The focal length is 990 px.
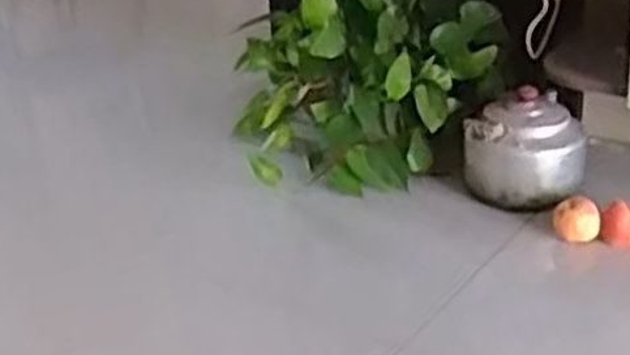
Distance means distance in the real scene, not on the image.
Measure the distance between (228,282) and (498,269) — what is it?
1.432 feet

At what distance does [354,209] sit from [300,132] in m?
0.21

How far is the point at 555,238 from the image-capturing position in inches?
62.78

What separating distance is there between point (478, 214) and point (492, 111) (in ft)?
0.56

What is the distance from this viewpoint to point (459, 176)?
5.666 ft

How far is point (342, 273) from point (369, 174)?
0.21m

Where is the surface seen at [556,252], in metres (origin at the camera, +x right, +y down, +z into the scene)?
(0.378, 0.117, 1.565)

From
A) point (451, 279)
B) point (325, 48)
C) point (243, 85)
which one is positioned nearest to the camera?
point (451, 279)

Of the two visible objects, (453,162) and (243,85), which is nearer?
(453,162)

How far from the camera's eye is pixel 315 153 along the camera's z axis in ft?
5.94

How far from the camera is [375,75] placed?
5.494ft

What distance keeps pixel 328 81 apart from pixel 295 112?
8.9 cm

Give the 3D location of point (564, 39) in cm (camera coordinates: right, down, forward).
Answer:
(42.2, -23.3, 167.9)

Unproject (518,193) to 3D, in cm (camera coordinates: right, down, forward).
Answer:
(32.9, 2.6, 160.9)

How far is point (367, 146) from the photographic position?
1.74m

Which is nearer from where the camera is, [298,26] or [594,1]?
[594,1]

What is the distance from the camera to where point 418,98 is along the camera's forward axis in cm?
170.8

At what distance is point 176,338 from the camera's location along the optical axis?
5.198 ft

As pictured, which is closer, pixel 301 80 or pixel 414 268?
pixel 414 268

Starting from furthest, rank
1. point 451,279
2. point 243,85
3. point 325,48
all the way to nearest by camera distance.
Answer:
point 243,85 → point 325,48 → point 451,279

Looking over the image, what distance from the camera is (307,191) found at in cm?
169.7

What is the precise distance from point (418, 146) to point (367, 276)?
26.6 cm

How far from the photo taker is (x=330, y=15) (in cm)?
173.5
